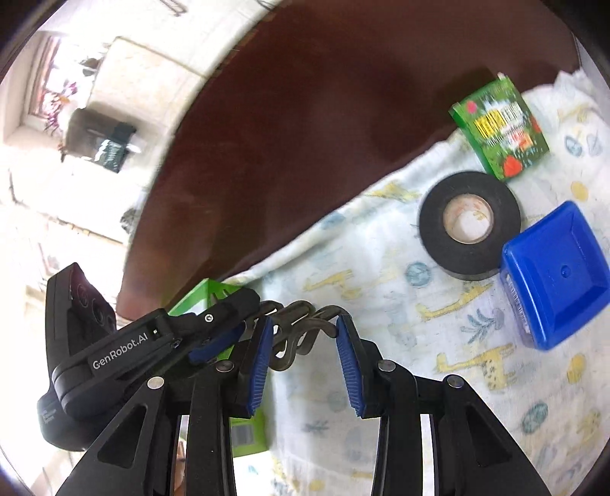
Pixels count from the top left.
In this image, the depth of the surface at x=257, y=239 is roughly 0.217 metres.
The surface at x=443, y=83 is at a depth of 0.101 metres.
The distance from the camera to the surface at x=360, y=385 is 0.070 metres.
